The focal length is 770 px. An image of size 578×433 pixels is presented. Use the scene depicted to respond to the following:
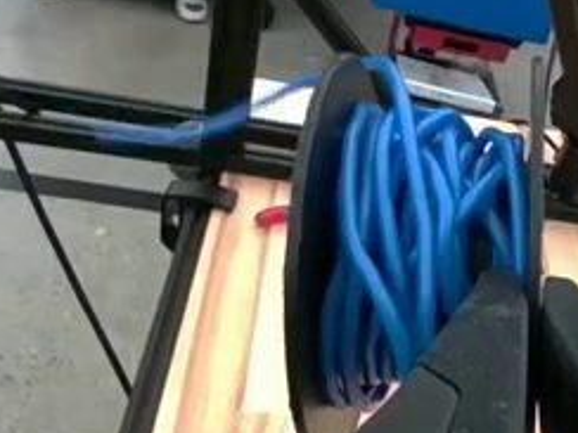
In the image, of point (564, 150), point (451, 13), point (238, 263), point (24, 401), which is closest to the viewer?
point (238, 263)

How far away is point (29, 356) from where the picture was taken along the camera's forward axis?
1544 mm

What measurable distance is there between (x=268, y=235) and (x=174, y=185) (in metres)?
0.100

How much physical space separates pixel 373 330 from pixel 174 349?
1.589 ft

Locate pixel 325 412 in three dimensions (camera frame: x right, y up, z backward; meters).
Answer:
(0.006, -0.030, -0.122)

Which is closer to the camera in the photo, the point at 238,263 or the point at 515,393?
the point at 515,393

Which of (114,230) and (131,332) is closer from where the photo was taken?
(131,332)

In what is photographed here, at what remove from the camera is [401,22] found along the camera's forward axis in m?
2.196

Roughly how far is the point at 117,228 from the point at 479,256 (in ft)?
5.792

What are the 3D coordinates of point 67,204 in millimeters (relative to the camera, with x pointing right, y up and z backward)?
(-483, 30, -1878)

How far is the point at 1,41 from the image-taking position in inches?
92.96

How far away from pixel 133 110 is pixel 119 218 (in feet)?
3.599

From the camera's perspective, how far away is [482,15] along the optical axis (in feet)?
6.754

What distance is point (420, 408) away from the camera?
2.62 inches

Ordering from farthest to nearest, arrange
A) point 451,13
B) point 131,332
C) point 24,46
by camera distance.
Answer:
point 24,46
point 451,13
point 131,332

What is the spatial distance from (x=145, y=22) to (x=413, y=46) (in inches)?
34.68

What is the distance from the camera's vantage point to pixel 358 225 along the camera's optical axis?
118mm

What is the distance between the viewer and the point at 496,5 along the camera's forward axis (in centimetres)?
202.8

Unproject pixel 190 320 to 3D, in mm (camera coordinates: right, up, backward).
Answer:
(-69, -77, -609)

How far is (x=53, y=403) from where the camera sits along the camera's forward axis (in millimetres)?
1466

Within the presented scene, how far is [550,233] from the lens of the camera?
29.20 inches

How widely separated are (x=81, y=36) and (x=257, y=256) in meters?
1.948

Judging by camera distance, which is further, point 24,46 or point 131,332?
point 24,46
